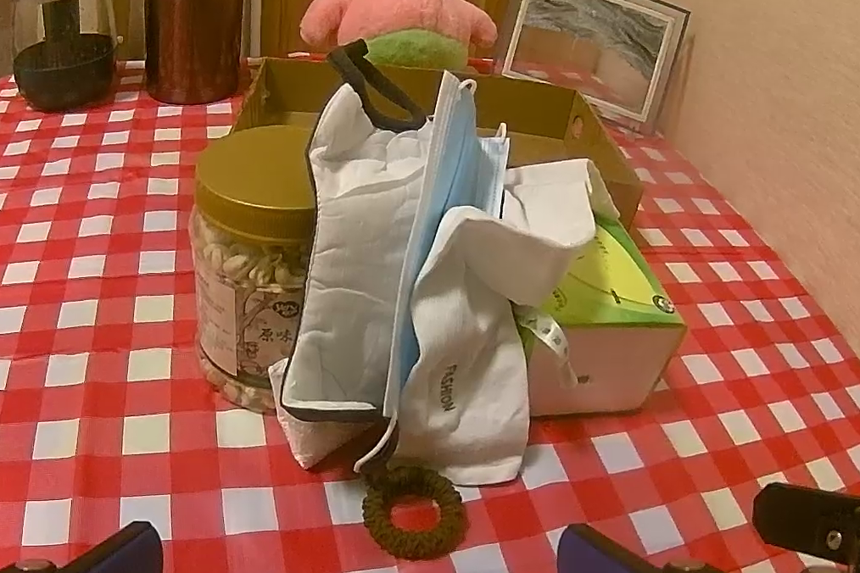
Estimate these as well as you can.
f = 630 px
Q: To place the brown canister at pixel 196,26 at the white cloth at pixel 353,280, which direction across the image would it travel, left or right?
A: Right
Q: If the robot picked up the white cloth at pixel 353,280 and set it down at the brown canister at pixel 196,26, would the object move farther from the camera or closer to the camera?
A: Farther
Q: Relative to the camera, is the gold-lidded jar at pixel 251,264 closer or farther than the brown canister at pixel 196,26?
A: Closer
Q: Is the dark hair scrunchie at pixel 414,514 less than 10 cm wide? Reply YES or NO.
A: YES
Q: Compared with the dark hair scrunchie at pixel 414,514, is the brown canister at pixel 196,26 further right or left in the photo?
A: Left
